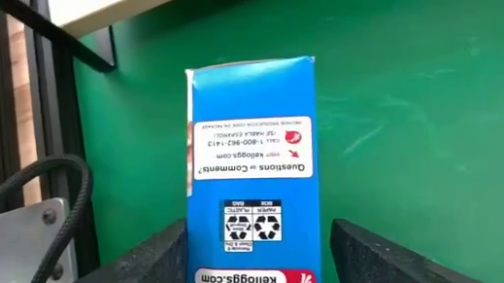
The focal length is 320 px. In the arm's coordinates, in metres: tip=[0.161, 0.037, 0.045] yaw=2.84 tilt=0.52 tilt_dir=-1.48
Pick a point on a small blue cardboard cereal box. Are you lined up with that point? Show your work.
Small blue cardboard cereal box: at (252, 168)
Going straight down, the gripper lands at: (261, 231)
Offset right in the picture ≈ 0.001 m
Offset up in the picture ≈ 0.019 m
Picture right, in the arm's axes = (cos(yaw), sin(yaw)) = (cos(2.84), sin(2.84)) = (-0.955, 0.297)
Picture up, in the arm's axes = (-sin(yaw), cos(yaw)) = (-0.297, -0.955)
Move = offset right × picture right + offset up × picture up = 0.001 × (-0.955, 0.297) + 0.019 × (-0.297, -0.955) = (-0.007, -0.018) m
Goal = tip + move = (0.161, 0.037) + (-0.007, -0.018) = (0.154, 0.019) m
Distance to move = √((-0.007)² + (-0.018)²) = 0.019 m
Lined up (within 0.02 m)? 0.019 < 0.02, so yes
